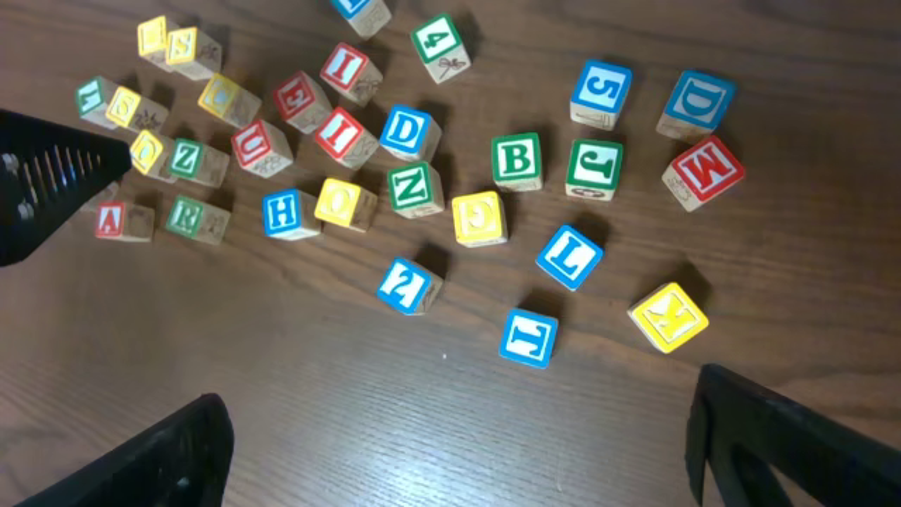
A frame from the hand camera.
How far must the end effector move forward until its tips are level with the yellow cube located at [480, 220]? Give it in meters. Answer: approx. 0.204m
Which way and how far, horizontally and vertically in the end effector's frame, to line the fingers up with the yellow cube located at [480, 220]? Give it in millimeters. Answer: right 21mm / down 33mm
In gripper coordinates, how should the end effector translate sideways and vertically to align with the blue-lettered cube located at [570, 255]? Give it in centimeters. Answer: right 7.4cm / down 4.6cm
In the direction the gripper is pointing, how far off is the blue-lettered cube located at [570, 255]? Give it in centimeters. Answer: approx. 18.0cm
